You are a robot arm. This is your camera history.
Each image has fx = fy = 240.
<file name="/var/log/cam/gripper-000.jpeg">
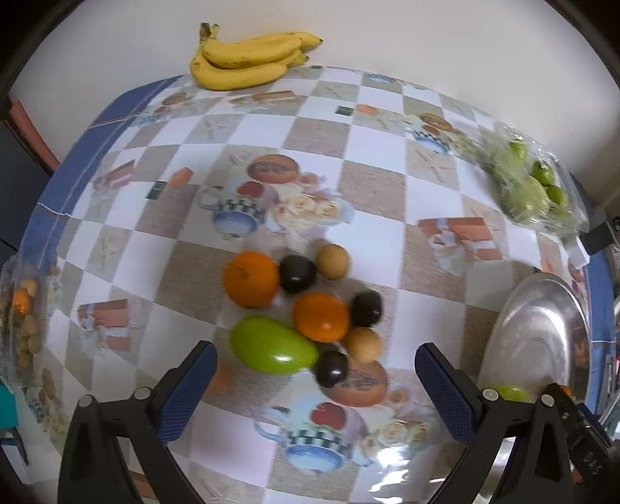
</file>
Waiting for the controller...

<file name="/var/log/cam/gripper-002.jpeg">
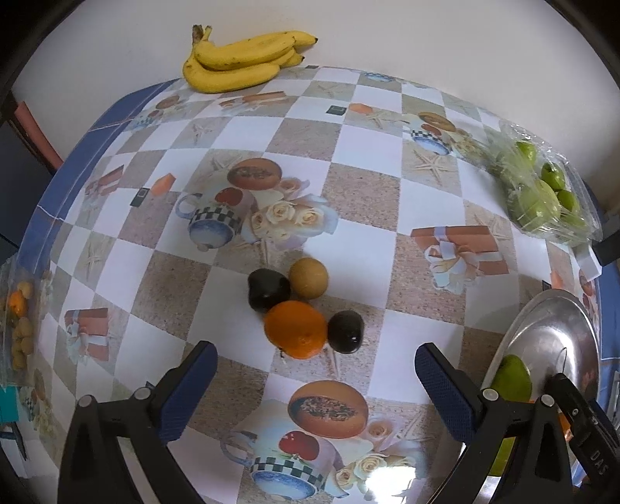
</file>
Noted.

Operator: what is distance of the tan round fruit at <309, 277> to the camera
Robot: about 14.7 centimeters
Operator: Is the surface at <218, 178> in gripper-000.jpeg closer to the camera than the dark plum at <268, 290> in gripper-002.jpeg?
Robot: no
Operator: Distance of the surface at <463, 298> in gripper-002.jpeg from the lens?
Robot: about 15.8 centimeters
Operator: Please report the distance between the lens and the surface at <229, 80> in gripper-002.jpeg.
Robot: about 24.6 centimeters
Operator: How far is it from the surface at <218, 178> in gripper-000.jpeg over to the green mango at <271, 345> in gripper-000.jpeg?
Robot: about 17.2 centimeters
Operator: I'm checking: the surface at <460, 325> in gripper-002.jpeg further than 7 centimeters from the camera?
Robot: yes
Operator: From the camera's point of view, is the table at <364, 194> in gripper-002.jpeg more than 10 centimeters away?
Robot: yes
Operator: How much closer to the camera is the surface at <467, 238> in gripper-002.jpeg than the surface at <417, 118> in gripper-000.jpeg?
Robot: 7.7 centimeters
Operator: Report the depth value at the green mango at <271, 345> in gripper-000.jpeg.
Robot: about 13.6 centimeters
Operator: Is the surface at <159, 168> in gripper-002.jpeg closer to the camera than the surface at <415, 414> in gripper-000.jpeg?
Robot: no
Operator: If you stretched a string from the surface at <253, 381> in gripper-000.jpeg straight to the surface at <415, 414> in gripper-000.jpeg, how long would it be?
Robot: about 12.5 centimeters
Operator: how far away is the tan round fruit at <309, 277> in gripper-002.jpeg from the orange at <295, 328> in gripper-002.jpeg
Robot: about 3.5 centimeters
